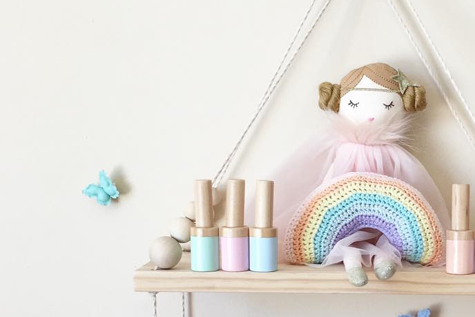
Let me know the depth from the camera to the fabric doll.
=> 123.2 centimetres
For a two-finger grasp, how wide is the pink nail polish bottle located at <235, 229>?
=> 2.5 centimetres
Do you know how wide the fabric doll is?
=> 12.1 centimetres
